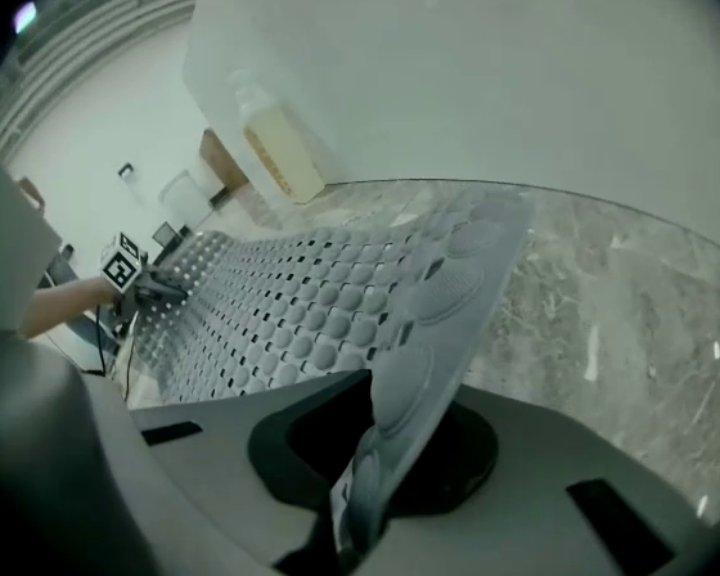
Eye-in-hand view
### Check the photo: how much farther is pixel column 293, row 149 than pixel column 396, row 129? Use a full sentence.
In this image, pixel column 293, row 149 is behind pixel column 396, row 129 by roughly 11.5 centimetres.

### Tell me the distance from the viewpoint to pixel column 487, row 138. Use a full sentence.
From where the picture was taken, pixel column 487, row 138 is about 14.9 centimetres away.

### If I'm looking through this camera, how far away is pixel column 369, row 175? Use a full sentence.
The picture puts pixel column 369, row 175 at a depth of 31.2 centimetres.

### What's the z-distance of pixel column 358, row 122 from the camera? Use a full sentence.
The camera's distance to pixel column 358, row 122 comes out to 23.1 centimetres.

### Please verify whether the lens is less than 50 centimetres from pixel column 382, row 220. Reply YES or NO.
YES

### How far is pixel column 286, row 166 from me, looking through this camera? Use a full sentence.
The z-distance from the camera to pixel column 286, row 166 is 33.4 centimetres.

